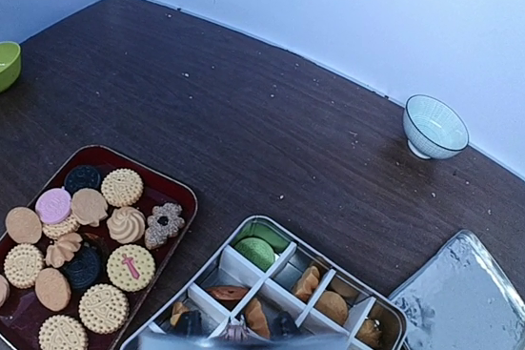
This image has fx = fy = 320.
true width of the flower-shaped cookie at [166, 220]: 3.8 centimetres
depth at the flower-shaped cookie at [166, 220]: 32.3 centimetres
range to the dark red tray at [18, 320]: 23.7 centimetres
